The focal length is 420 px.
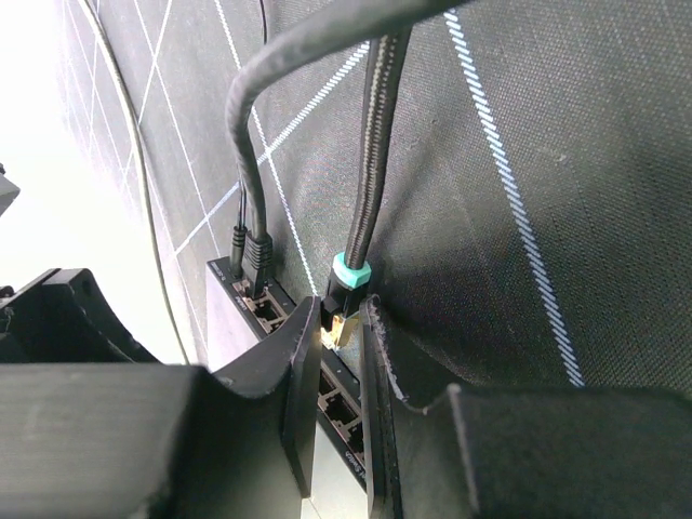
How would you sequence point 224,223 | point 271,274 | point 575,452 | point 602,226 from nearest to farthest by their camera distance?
point 575,452 → point 602,226 → point 271,274 → point 224,223

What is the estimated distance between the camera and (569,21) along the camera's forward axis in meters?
0.078

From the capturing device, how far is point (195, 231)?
29.5 centimetres

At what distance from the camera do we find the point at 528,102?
88 mm

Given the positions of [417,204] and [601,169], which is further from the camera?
[417,204]

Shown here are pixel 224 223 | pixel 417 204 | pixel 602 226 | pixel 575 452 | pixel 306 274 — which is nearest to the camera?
pixel 575 452

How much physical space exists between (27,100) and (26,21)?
21.0cm

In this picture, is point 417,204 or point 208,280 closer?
point 417,204

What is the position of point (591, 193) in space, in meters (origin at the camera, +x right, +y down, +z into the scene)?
(0.048, -0.013, 0.083)

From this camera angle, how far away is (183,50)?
23.0 centimetres

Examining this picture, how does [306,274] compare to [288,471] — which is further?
[306,274]

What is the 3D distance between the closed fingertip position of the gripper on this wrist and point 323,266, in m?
0.026

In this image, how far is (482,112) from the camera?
0.319 feet

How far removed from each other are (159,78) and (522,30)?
0.255 meters

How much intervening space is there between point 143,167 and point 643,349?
0.376m

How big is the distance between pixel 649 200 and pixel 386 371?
0.058m

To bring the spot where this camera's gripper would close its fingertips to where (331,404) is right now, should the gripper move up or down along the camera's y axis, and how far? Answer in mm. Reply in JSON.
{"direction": "down", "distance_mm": 38}

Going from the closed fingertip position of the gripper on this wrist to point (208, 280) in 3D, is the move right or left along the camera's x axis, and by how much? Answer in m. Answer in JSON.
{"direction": "left", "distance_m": 0.068}

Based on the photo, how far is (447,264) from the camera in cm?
11.8

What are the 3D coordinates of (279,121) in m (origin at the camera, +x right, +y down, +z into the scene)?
(-0.027, -0.055, 0.169)

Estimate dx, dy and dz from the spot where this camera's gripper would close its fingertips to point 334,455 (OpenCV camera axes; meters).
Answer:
(-0.002, 0.053, 0.002)

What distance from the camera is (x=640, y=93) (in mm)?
73

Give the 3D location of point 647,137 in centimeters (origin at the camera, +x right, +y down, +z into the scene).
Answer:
(5.3, -2.1, 7.3)

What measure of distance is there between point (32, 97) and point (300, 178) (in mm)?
842

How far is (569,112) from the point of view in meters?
0.082

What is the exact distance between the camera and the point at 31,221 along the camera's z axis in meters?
0.790

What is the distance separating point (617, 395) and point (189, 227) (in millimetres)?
304
